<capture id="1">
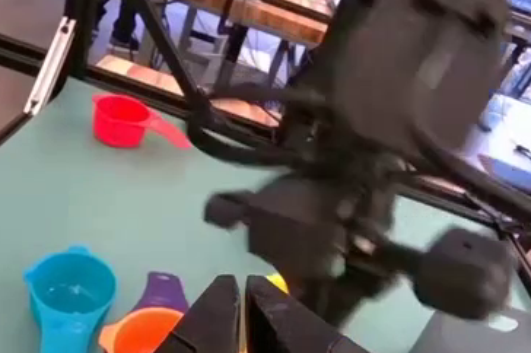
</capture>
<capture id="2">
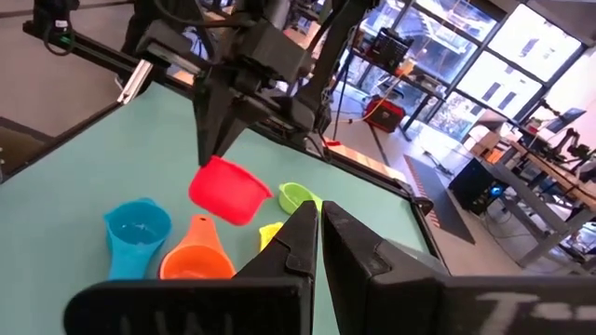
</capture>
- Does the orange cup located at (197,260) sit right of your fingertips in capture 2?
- No
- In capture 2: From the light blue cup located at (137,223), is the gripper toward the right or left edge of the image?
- Right
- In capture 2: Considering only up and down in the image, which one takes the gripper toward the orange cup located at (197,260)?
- Down
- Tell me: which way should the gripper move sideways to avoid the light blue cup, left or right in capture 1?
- Right
